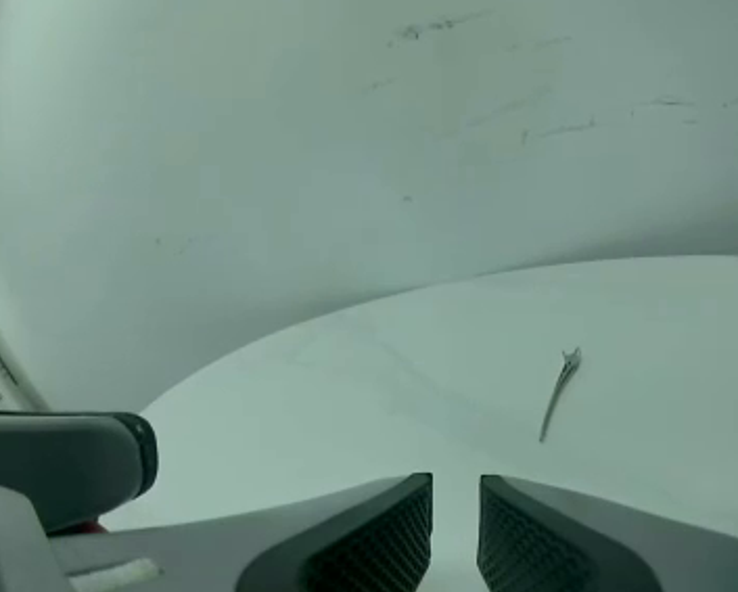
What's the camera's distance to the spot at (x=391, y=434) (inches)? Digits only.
9

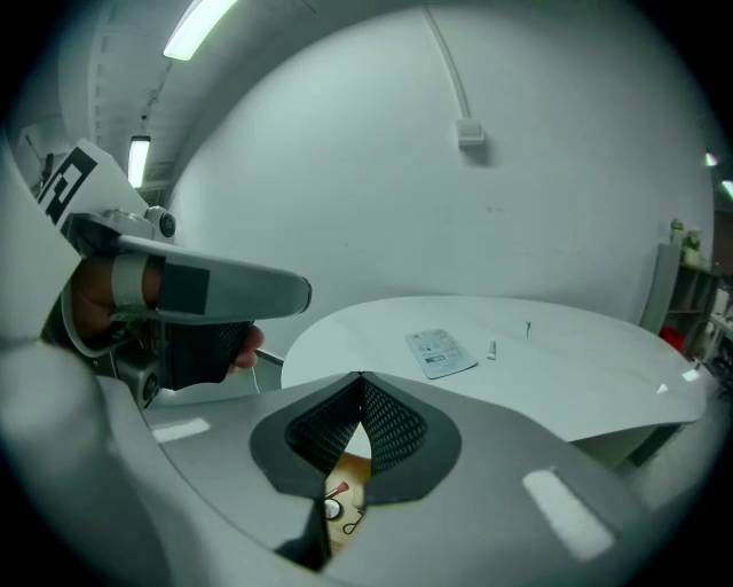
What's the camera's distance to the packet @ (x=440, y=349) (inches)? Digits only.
14

